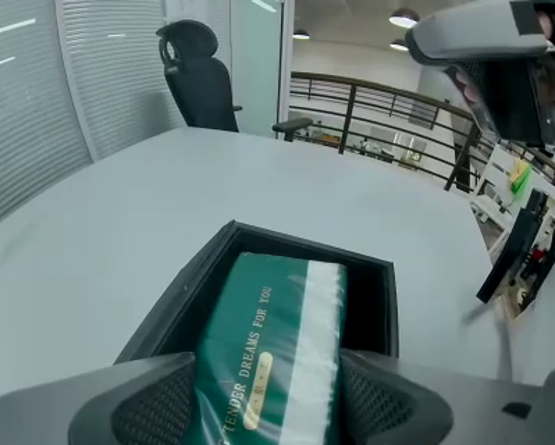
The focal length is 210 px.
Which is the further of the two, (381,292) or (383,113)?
(383,113)

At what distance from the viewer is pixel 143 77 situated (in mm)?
804

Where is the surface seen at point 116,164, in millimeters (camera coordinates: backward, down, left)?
(-487, -174, 438)

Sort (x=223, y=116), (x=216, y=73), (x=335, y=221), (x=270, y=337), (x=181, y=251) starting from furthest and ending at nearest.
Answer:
1. (x=223, y=116)
2. (x=216, y=73)
3. (x=335, y=221)
4. (x=181, y=251)
5. (x=270, y=337)

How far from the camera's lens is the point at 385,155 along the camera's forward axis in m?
2.698

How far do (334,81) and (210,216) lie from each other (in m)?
2.440

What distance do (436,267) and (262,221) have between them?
0.264m

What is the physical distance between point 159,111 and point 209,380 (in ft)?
4.076

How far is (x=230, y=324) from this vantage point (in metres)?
0.096

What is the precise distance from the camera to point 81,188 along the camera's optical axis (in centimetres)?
38.6

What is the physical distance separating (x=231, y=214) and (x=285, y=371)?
0.851 ft

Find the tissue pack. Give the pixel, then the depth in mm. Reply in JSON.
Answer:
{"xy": [260, 388], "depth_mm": 82}

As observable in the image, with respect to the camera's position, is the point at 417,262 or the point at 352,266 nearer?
the point at 352,266

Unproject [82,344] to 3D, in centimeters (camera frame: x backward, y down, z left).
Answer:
(-13.9, 11.7, 19.8)

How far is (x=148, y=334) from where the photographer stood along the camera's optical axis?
0.091 metres

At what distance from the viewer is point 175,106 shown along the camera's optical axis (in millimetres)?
1045

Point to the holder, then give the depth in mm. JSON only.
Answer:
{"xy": [177, 296], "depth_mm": 102}

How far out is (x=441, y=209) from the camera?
1.295ft

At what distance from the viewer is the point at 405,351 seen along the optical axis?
16.6 cm
